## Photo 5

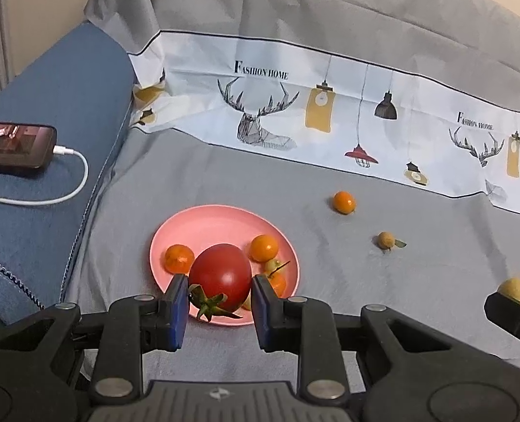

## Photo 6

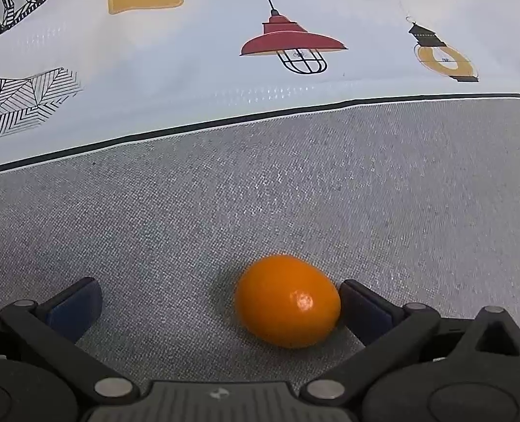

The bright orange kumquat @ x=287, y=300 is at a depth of 128 mm.
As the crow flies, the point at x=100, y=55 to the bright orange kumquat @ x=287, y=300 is 201 mm.
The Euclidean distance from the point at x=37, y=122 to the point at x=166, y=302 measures 137 mm.
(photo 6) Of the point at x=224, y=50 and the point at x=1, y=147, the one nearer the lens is the point at x=1, y=147.
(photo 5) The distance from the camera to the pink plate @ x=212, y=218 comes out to 531 mm.
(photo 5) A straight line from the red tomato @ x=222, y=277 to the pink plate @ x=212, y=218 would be 391 mm long.
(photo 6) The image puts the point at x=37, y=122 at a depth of 182 mm.
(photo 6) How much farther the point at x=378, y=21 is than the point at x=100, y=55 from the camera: 59 mm.
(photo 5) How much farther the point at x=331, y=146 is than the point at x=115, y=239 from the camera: 315 mm.
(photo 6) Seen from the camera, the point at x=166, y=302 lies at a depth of 145 mm.
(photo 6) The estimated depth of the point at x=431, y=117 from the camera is 221 mm.
